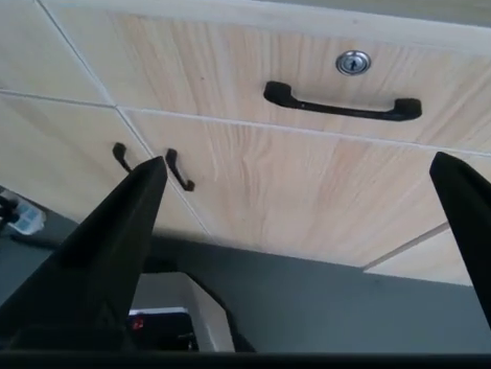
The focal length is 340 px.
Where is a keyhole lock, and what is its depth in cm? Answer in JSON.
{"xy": [354, 62], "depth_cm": 24.4}
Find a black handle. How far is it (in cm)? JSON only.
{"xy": [405, 112], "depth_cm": 27.5}
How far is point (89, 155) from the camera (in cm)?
46.5
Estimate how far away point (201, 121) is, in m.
0.34
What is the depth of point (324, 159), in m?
0.39
